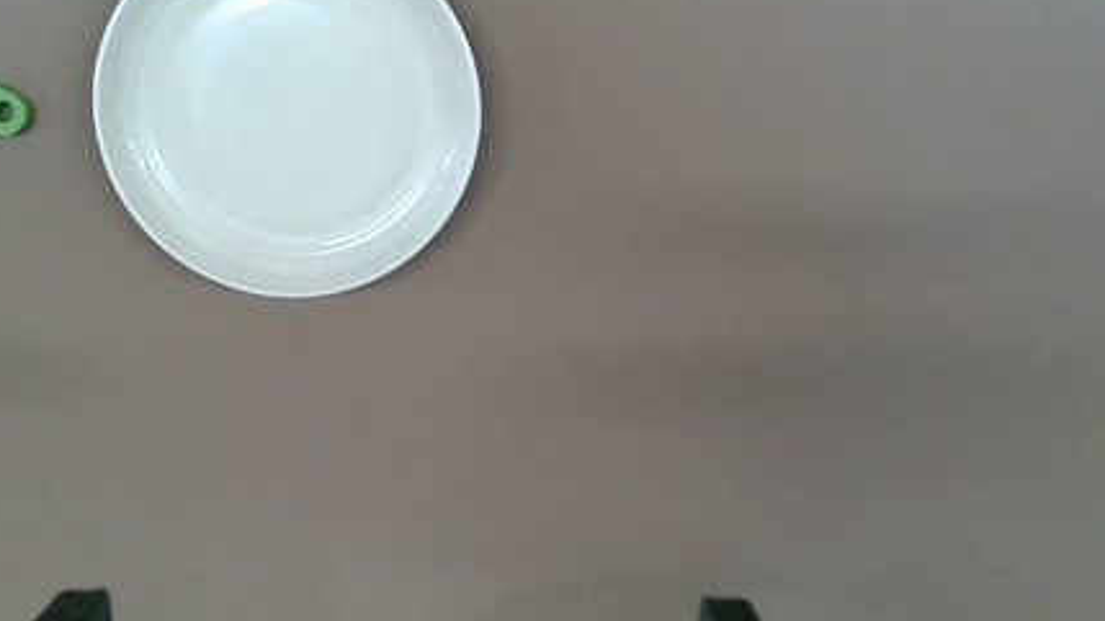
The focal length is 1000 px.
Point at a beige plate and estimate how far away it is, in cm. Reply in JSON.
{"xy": [287, 104], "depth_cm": 53.6}
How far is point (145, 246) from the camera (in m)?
0.556
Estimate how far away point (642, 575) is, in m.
0.624
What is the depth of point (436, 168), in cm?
54.0
